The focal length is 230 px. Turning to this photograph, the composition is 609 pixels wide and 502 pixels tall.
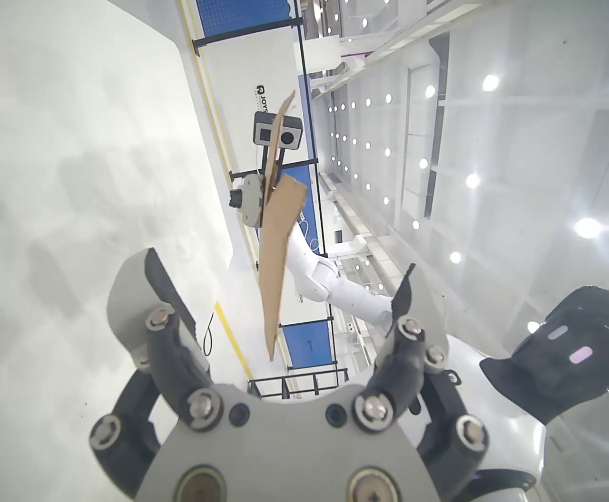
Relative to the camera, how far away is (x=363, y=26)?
13.895 feet

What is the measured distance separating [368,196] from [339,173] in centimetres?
108.5

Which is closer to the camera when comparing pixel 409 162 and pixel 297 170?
pixel 297 170

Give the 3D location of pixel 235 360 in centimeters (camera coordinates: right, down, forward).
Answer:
(-55.4, 106.3, 228.2)

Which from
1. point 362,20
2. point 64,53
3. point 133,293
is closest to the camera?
point 133,293

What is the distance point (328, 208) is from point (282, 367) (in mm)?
4045

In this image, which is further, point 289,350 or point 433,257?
point 433,257

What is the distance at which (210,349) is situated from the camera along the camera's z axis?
5.824ft

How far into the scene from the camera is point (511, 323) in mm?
3353

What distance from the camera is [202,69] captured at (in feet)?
7.966

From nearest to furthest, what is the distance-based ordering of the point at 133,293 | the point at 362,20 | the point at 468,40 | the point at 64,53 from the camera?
the point at 133,293, the point at 64,53, the point at 468,40, the point at 362,20

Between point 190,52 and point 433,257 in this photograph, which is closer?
point 190,52

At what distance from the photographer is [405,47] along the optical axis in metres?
3.861

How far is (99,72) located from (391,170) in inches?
233.98

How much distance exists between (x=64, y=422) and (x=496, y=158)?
4.424 meters

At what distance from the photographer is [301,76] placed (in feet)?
8.581

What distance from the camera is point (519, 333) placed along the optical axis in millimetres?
3239

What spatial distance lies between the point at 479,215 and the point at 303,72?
3332 mm

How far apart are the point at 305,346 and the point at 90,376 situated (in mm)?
4200

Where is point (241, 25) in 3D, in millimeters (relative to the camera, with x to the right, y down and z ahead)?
(-507, -2372, 2202)

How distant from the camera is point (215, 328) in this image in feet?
6.323

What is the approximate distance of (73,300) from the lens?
217 millimetres

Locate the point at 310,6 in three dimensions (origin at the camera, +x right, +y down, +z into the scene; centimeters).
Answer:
(34.4, -427.8, 361.1)
